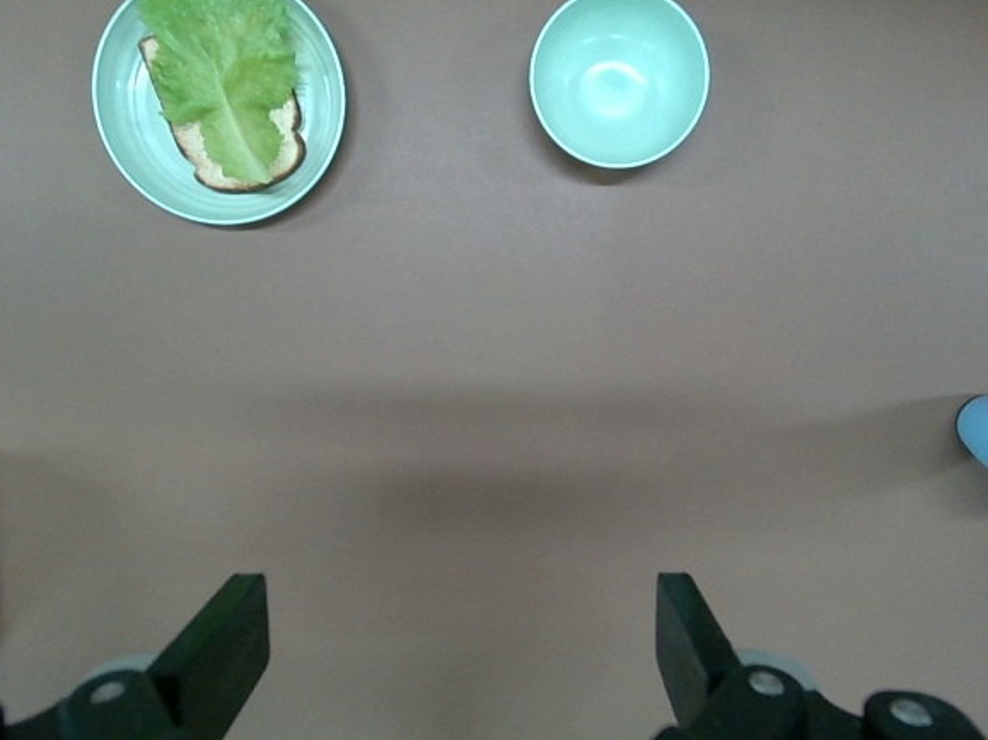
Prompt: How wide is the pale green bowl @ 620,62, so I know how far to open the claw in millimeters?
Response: 133mm

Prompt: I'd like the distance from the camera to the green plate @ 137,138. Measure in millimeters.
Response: 533mm

